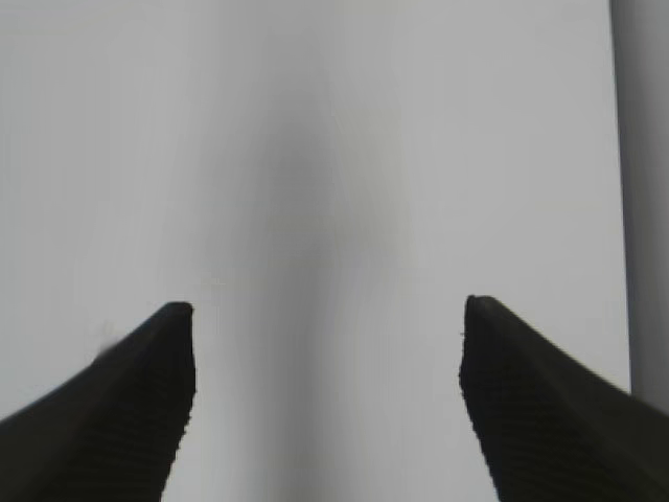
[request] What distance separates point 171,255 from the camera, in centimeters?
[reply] Roughly 29.6 cm.
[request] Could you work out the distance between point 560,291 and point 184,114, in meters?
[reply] ~0.265 m
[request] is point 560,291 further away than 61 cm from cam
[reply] no
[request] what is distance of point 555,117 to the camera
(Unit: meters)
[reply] It's roughly 0.357 m from the lens.
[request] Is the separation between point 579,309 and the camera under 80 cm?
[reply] yes
